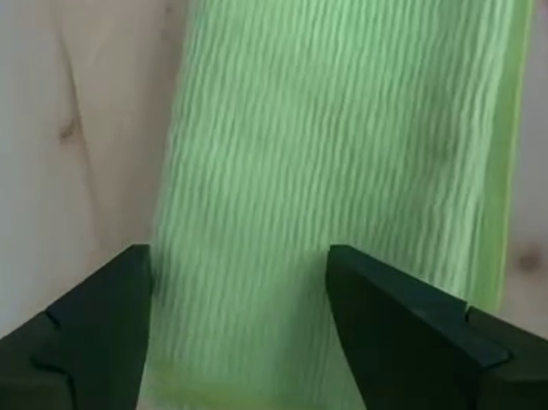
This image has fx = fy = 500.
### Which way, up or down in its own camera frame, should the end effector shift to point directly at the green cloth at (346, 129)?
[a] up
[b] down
[a] up

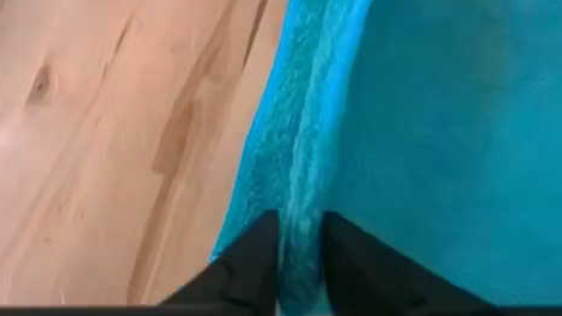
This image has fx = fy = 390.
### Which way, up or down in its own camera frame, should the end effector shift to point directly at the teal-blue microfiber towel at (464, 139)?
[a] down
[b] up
[b] up

